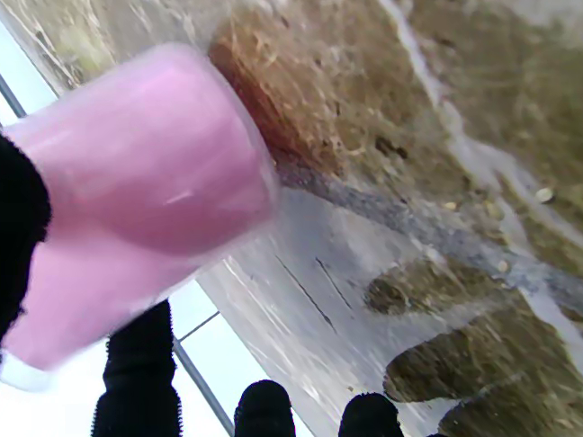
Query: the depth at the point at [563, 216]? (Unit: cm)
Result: Maybe 8.8 centimeters.
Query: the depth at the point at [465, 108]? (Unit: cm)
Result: Maybe 9.1 centimeters.
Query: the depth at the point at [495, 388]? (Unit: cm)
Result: Maybe 13.0 centimeters.
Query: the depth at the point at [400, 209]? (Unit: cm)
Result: Maybe 11.9 centimeters.
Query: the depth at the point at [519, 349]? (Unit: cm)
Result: Maybe 11.5 centimeters.
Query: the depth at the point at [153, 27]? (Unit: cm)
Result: Maybe 16.2 centimeters.
